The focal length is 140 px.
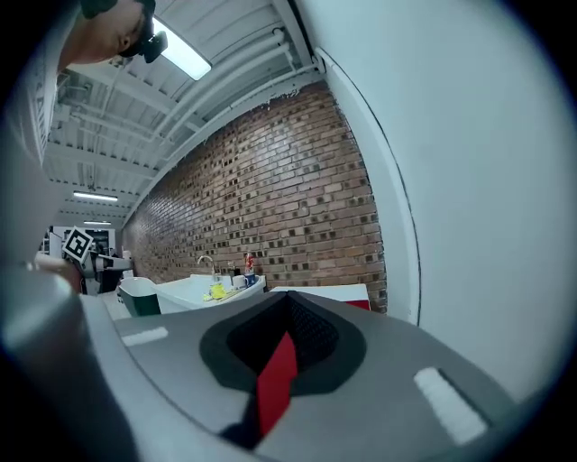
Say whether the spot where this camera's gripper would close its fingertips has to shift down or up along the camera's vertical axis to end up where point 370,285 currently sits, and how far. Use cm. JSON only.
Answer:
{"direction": "down", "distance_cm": 31.4}

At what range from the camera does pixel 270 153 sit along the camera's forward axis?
1.044 m

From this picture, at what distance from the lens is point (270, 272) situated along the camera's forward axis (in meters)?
1.000

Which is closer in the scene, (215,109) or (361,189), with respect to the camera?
(361,189)

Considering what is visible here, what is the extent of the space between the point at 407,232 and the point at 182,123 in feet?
7.455

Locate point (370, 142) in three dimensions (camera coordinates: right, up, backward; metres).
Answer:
(0.410, 0.426, -0.556)

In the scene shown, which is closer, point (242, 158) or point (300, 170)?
point (300, 170)

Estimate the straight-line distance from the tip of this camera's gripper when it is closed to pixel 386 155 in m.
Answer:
0.573

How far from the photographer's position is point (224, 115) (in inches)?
46.24

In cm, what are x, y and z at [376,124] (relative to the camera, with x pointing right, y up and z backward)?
(34.9, 40.9, -41.3)

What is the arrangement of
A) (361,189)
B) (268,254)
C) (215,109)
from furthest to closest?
(215,109)
(268,254)
(361,189)

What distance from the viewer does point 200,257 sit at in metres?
1.264

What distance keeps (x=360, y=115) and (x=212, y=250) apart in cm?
155.9

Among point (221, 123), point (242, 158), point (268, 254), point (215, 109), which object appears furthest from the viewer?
point (215, 109)

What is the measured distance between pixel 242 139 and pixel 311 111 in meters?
0.698

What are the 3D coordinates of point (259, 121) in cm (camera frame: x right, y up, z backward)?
(-28.5, 102.4, -110.9)

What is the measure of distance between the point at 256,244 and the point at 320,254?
498 mm

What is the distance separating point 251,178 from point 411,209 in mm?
1087

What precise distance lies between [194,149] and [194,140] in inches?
5.34

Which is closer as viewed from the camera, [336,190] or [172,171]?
[336,190]

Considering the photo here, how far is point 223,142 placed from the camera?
126.9cm

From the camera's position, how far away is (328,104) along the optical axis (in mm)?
875

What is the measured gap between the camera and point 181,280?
1177mm

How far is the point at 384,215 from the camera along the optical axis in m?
0.639

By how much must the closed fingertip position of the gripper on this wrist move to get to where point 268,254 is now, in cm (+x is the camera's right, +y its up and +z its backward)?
(-14.8, -15.4, -90.6)

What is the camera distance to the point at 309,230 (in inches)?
35.75

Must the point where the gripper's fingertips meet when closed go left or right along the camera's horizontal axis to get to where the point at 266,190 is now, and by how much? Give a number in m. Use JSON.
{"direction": "left", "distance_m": 0.168}
